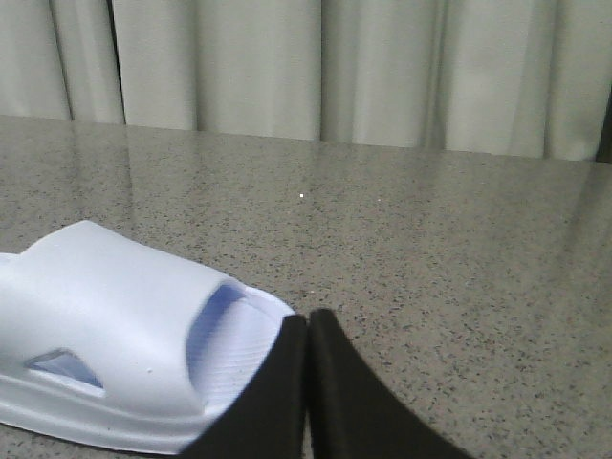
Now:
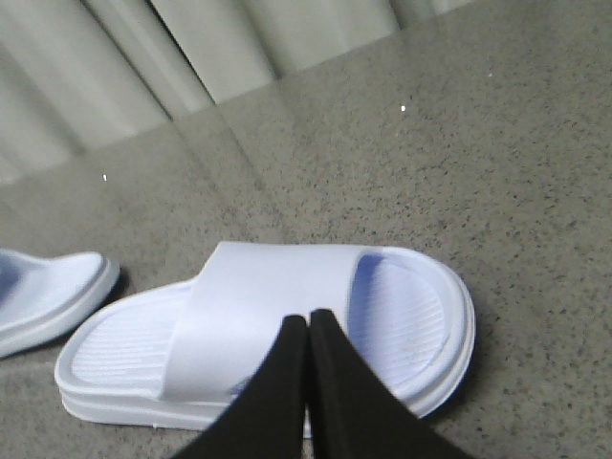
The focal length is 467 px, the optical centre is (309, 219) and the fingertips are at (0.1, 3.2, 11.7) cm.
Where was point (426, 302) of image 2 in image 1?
[269, 342]
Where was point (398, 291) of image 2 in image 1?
[245, 328]
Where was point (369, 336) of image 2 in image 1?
[203, 361]
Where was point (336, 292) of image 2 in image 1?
[185, 308]
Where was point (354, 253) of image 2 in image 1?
[216, 278]
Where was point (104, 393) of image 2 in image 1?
out of view
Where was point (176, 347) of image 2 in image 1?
out of view
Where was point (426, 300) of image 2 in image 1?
[269, 341]
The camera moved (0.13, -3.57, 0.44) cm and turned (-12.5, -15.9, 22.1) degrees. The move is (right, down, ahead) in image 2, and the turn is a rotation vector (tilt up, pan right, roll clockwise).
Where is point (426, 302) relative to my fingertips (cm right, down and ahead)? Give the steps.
In image 1: (269, 342)
Lens distortion: small
Corrected for the turn = (269, 342) rotated by (12.5, 15.9, -22.1) degrees = (426, 222)
Disparity in y = 222 − 302 = -80 px
Pixels from centre = 222 − 219 = 3 px
Depth = (focal length × move down − pixels from centre × move ahead) ÷ disparity = (467 × (-3.57) − 3 × 0.44) ÷ (-80) = (-1667.19 − 1.32) ÷ (-80) = -1668.51 ÷ (-80) = 20.9 cm
Right of the camera = (x − centre x) × depth ÷ focal length = (426 − 309) × 20.9 ÷ 467 = 5.2 cm
Down from the camera = (y − centre y) × depth ÷ focal length = (302 − 219) × 20.9 ÷ 467 = 3.7 cm
Offset = (right, down, depth) − fingertips = (5.2, 3.7, 20.9) − (0.1, 3.2, 11.7) = (5.1, 0.5, 9.2) cm
If I closed now, would that point be between the fingertips? no
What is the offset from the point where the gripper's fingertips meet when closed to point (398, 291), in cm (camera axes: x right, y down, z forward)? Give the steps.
In image 1: (245, 328)
Lens distortion: small
Corrected for the turn = (245, 328) rotated by (12.5, 15.9, -22.1) degrees = (398, 218)
Disparity in y = 218 − 291 = -73 px
Pixels from centre = 218 − 219 = -1 px
Depth = (focal length × move down − pixels from centre × move ahead) ÷ disparity = (467 × (-3.57) − (-1) × 0.44) ÷ (-73) = (-1667.19 − (-0.44)) ÷ (-73) = -1666.75 ÷ (-73) = 22.8 cm
Right of the camera = (x − centre x) × depth ÷ focal length = (398 − 309) × 22.8 ÷ 467 = 4.3 cm
Down from the camera = (y − centre y) × depth ÷ focal length = (291 − 219) × 22.8 ÷ 467 = 3.5 cm
Offset = (right, down, depth) − fingertips = (4.3, 3.5, 22.8) − (0.1, 3.2, 11.7) = (4.2, 0.3, 11.1) cm
If I closed now, would that point be between the fingertips? no
